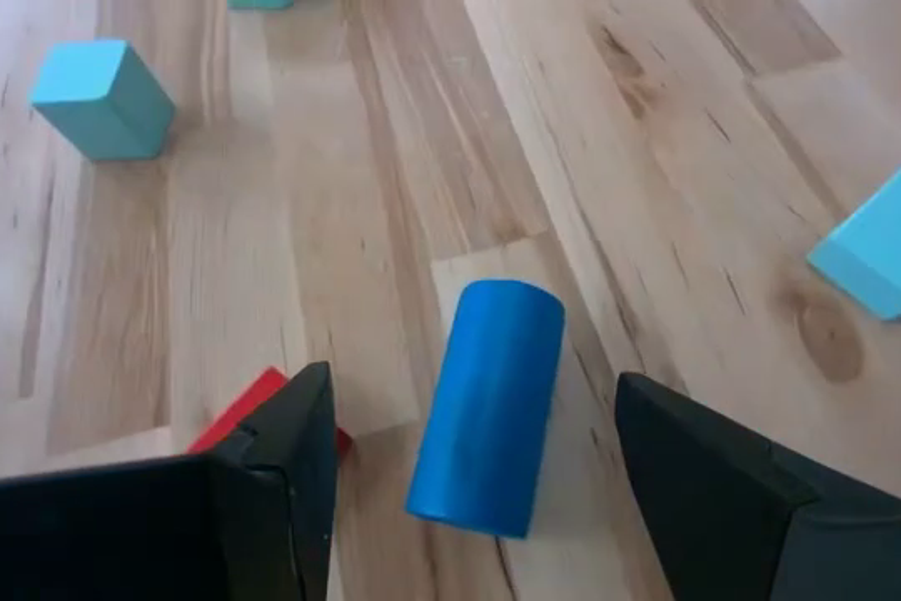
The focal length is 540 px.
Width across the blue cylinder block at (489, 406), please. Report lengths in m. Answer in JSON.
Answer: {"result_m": 0.030}
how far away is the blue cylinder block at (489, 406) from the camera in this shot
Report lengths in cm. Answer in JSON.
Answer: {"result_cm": 13.1}
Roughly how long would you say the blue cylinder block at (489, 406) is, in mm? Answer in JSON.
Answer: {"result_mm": 62}
